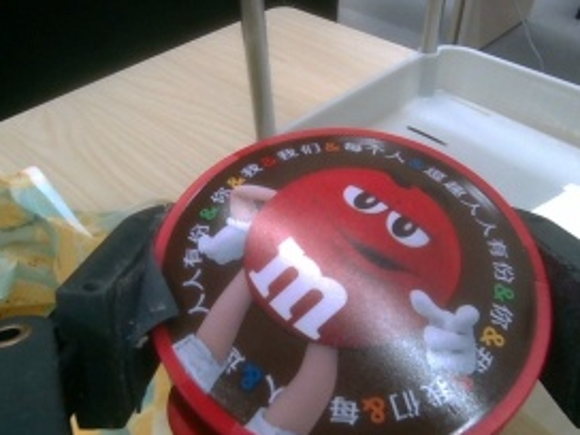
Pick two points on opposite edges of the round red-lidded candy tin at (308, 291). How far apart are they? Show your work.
Physical span ≈ 6.2 cm
Edges: (171, 291), (546, 291)
Span in the image = 546 - 171 = 375 px
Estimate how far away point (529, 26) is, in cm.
205.4
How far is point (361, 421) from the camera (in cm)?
6.4
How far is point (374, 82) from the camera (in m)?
0.33
